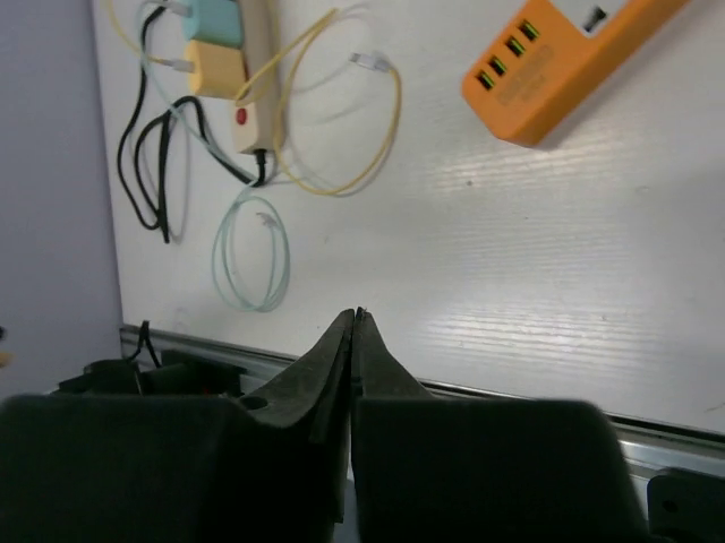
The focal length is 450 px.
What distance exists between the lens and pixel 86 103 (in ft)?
2.469

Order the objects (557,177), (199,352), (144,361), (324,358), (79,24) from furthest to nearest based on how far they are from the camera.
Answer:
(79,24) → (144,361) → (199,352) → (557,177) → (324,358)

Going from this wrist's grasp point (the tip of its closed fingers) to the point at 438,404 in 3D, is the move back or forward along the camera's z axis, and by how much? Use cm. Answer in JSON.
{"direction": "back", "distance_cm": 11.5}

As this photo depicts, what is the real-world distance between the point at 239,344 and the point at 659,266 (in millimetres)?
420

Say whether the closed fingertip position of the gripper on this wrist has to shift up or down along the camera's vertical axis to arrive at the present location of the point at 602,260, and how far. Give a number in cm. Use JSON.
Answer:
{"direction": "up", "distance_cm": 2.3}

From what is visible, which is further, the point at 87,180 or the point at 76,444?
the point at 87,180

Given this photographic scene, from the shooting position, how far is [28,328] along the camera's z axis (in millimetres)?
685

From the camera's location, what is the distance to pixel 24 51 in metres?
0.692

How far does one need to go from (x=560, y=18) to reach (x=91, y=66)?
2.707ft

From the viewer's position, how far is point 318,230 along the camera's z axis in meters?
0.395

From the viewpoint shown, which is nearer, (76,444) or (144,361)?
(76,444)

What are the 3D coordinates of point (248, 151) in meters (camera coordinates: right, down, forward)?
(-0.116, -0.112, 0.418)

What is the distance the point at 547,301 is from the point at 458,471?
0.249 meters

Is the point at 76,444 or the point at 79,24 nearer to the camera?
the point at 76,444

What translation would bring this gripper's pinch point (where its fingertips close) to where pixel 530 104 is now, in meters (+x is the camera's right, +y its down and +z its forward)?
(0.087, -0.103, 0.077)

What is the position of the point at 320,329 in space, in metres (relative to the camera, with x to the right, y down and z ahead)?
(-0.047, 0.055, 0.405)

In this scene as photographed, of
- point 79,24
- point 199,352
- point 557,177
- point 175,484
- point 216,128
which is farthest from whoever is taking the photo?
point 79,24

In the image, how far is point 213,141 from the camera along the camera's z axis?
0.508m

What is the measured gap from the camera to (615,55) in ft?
0.697

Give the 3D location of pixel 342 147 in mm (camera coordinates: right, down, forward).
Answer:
(-24, -100, 365)

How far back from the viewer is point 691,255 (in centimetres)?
21.0

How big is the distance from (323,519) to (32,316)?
2.653 feet

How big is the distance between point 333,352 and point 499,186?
20.2cm

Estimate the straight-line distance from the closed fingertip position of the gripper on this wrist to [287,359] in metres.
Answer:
0.313

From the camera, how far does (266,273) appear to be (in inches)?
17.97

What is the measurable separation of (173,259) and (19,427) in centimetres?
62.5

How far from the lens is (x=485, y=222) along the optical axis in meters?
0.282
